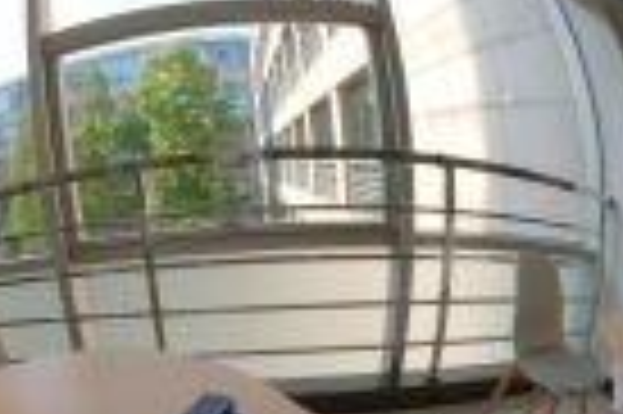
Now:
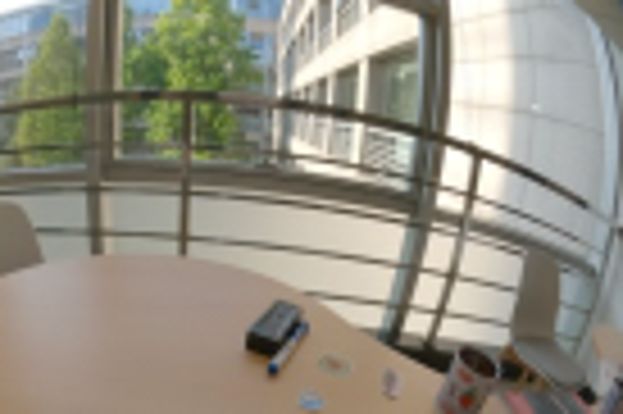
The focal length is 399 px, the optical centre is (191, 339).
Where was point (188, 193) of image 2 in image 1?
[154, 266]
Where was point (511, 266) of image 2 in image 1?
[505, 275]
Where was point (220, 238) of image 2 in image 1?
[194, 309]
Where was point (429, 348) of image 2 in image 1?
[433, 383]
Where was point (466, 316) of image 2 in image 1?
[466, 340]
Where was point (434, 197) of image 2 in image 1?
[411, 222]
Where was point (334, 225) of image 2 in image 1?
[311, 274]
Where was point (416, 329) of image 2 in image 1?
[416, 366]
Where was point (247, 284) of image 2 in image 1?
[186, 372]
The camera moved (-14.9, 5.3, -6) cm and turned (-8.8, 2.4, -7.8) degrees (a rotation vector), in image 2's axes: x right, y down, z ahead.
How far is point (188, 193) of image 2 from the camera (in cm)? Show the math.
Match in image 1: (154, 266)
Lens distortion: too large to triangulate
Depth ~ 159.7 cm
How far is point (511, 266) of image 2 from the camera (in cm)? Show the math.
Match in image 1: (505, 275)
Lens distortion: too large to triangulate
Depth ~ 153.1 cm
